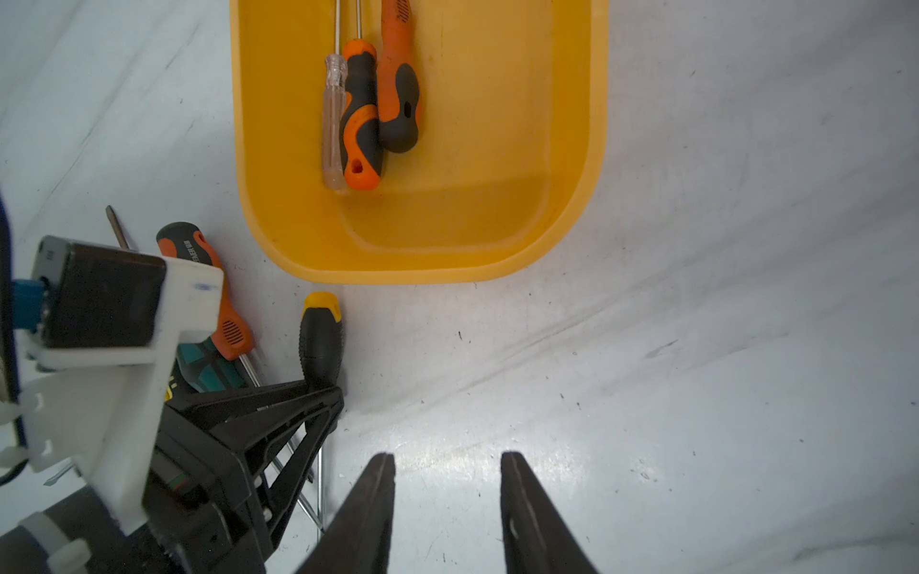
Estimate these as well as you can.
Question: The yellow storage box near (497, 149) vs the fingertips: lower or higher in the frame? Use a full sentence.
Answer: The yellow storage box near (497, 149) is higher in the frame.

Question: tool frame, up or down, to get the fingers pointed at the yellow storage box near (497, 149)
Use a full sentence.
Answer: In gripper coordinates, the vertical direction toward the yellow storage box near (497, 149) is up.

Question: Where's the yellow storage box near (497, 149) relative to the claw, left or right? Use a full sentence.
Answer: Relative to the end effector, the yellow storage box near (497, 149) falls on the right.

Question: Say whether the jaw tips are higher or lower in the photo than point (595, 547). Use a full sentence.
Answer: The jaw tips are higher in the photo.

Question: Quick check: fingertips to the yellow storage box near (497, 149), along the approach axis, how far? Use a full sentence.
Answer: The approach-axis offset between the TCP and the yellow storage box near (497, 149) is 133 mm.

